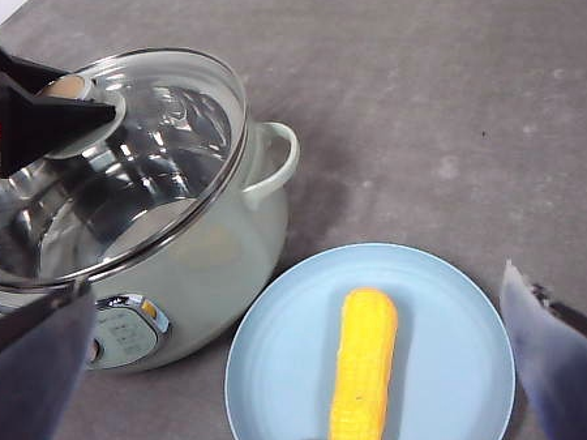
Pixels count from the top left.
Prompt: If someone meant to list the corn and the lid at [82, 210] from left to right but mistakenly went right to left, which would they name first, the lid or the corn? Format: JSON
Response: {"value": "the corn"}

Prompt: If you crop this photo a little at a time from the bottom edge, which of the lid or the corn gets cut off first? Format: JSON
Response: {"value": "the corn"}

Prompt: Looking from the bottom of the picture upward, is the lid seen earlier than the corn? Format: JSON
Response: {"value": "no"}

Prompt: Should I advise someone starting from the corn to search to the right in the image for the lid? Format: JSON
Response: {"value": "no"}

